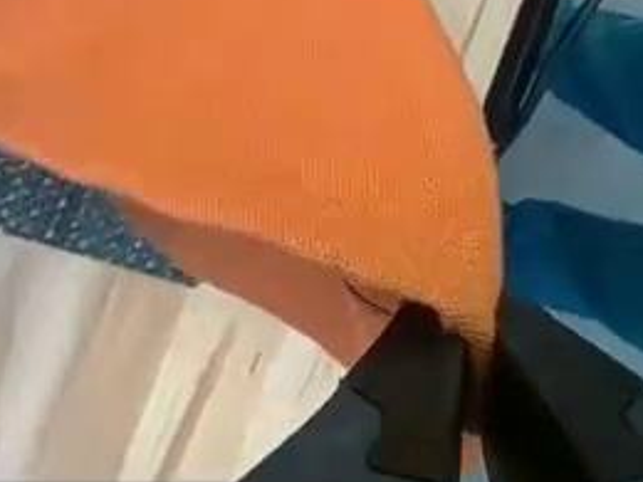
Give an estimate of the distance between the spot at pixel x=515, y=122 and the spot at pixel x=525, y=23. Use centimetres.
4.3

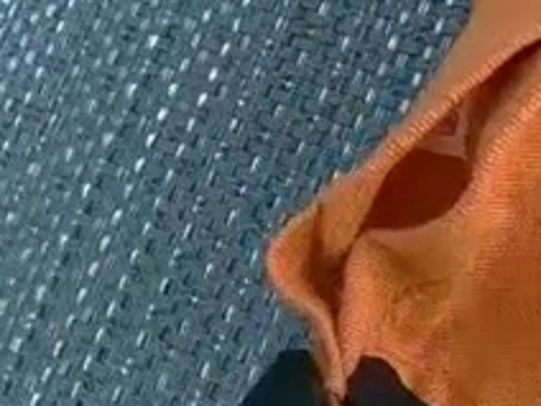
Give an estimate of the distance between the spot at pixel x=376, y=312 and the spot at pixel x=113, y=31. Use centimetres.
8.2

